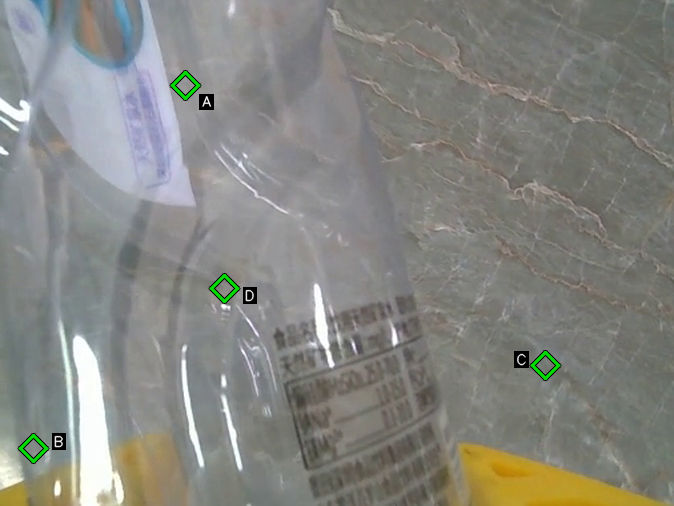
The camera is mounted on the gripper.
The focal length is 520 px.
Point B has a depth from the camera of 220 millimeters.
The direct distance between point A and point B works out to 176 millimeters.
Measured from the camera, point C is 213 millimeters away.
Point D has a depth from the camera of 226 millimeters.
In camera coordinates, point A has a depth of 241 millimeters.
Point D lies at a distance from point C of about 138 millimeters.
